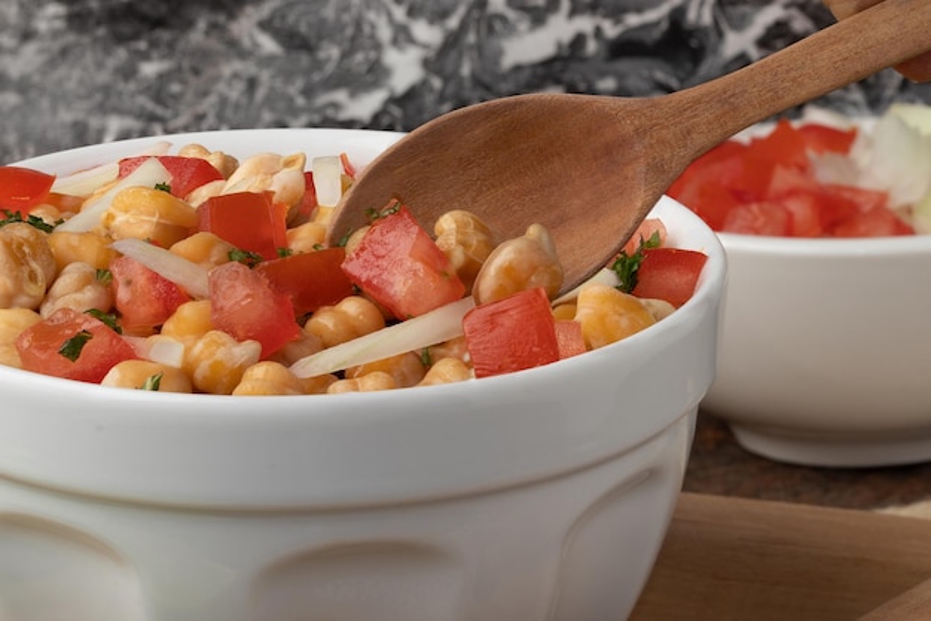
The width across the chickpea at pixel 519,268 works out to 0.01 m.
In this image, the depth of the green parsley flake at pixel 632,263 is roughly 0.36 m.
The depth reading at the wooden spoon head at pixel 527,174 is 0.38 m.
